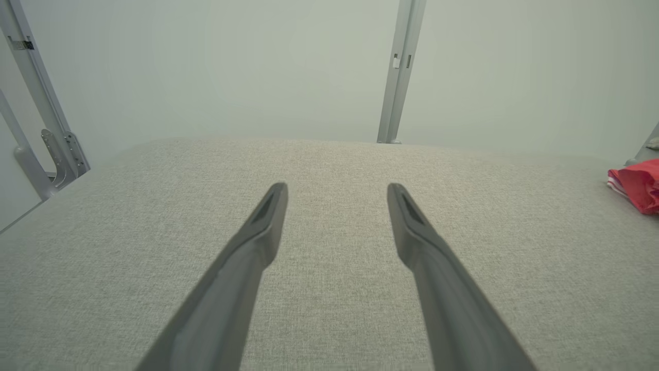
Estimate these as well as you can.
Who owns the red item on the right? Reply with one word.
Unknown
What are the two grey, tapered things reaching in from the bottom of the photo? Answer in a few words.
The gripper's fingers
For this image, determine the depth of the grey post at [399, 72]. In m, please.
It's 0.726 m away.
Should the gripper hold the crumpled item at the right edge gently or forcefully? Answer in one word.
Gently
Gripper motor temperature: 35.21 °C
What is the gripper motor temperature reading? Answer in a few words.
35.21 °C
